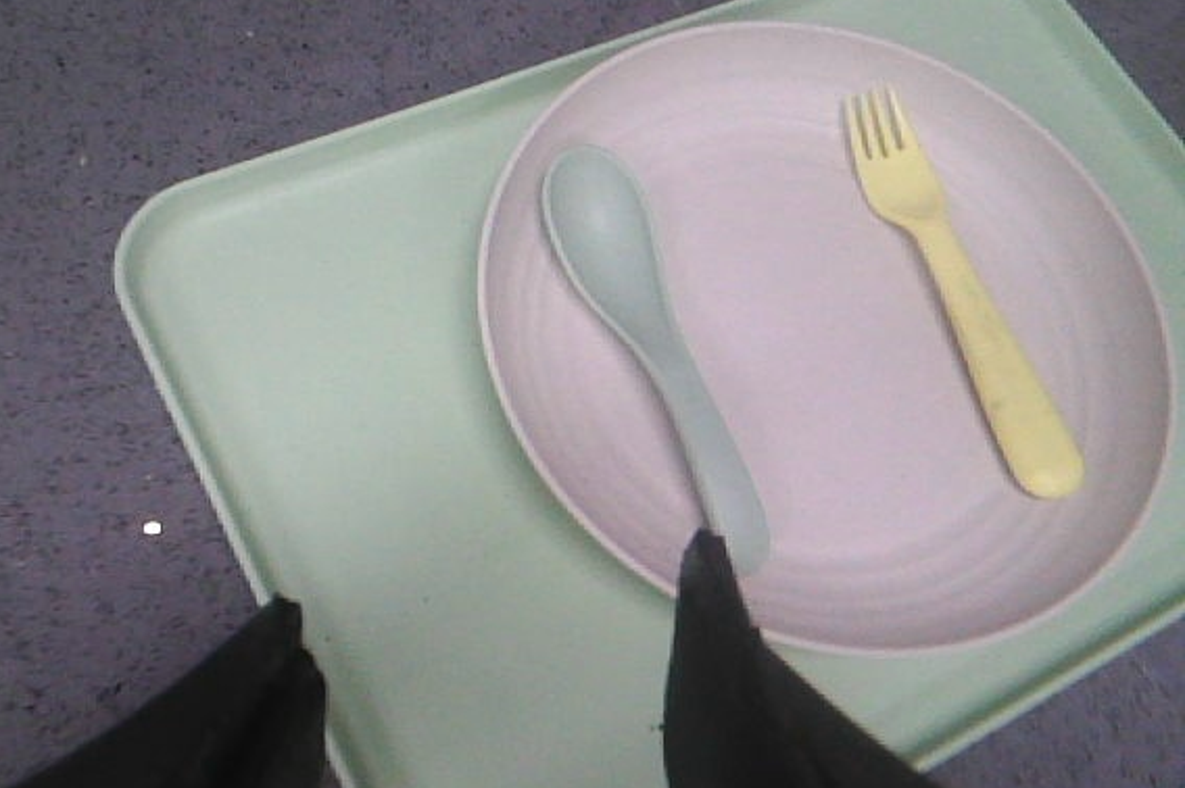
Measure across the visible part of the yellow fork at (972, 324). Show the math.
Real span ~ 16.2 cm
Opposite edges: (855, 96), (1060, 494)
Span in pixels = sqrt((1060 - 855)**2 + (494 - 96)**2) = 448 px
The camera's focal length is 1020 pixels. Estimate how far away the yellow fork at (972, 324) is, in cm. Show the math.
Depth = focal length * real span / span in pixels = 1020 * 16.2 / 448 = 36.9 cm
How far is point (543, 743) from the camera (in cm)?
29.0
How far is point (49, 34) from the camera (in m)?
0.36
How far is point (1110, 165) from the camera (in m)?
0.40
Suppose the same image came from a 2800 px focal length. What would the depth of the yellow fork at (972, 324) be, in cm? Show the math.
Depth = focal length * real span / span in pixels = 2800 * 16.2 / 448 = 101.2 cm
